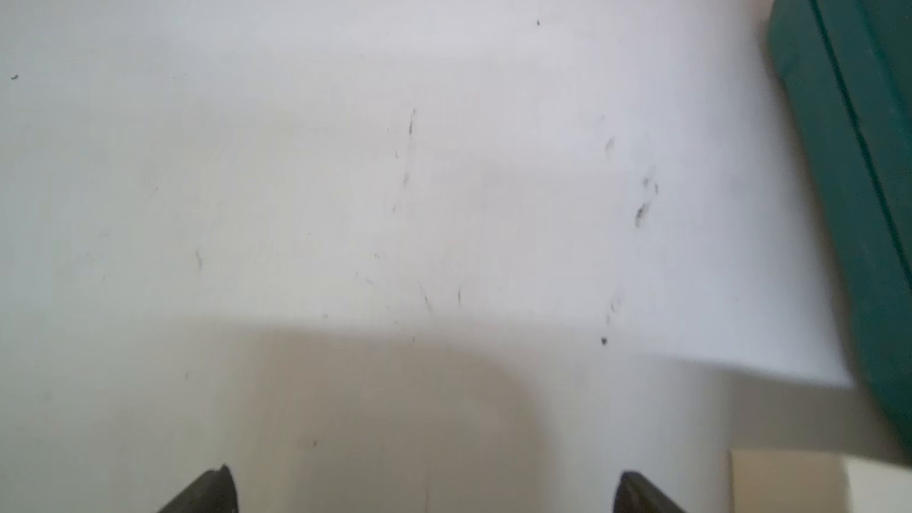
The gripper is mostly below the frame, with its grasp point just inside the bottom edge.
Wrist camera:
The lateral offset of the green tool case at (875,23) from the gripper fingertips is 0.143 m to the right.
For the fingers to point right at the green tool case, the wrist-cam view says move up.
